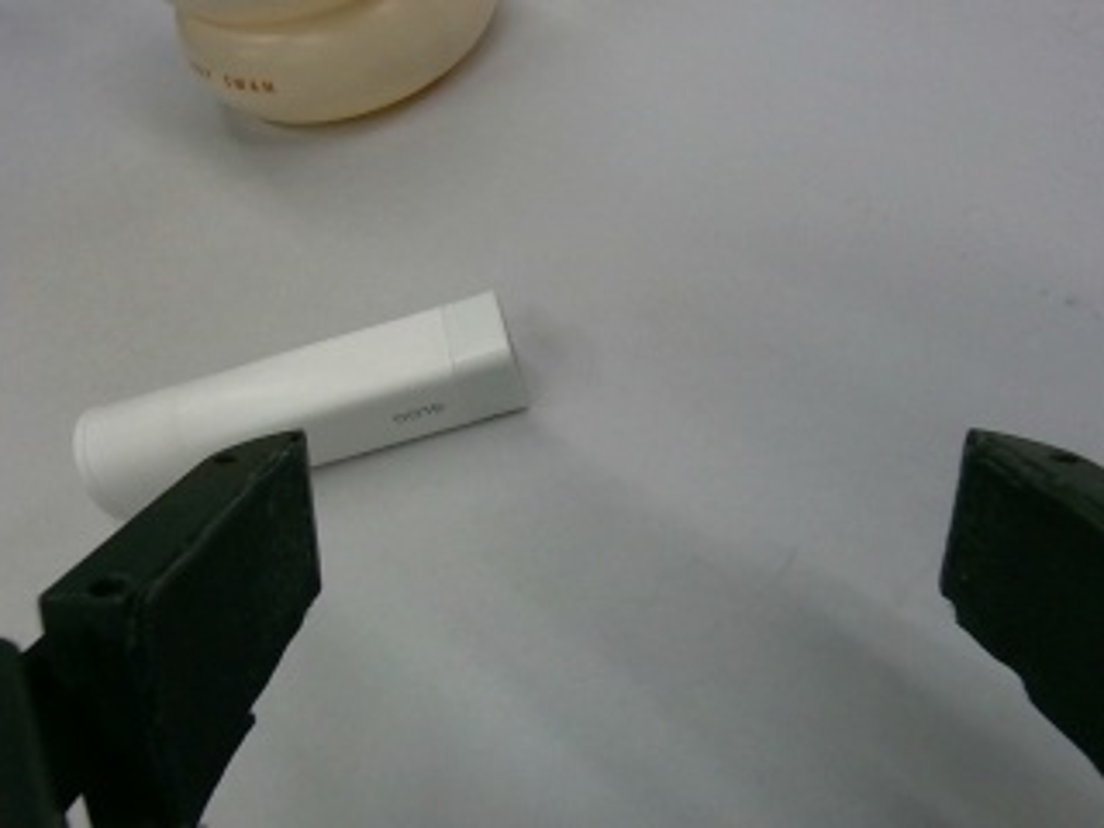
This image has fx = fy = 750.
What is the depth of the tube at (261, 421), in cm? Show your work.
Physical size ~ 8.8 cm
Edge pixels: (82, 475), (512, 348)
Apparent size = sqrt((512 - 82)**2 + (475 - 348)**2) = 448 px
Distance = focal length * physical size / apparent size = 750 * 8.8 / 448 = 14.7 cm
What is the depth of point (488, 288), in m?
0.181
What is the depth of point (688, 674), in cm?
12.5
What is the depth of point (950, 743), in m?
0.113
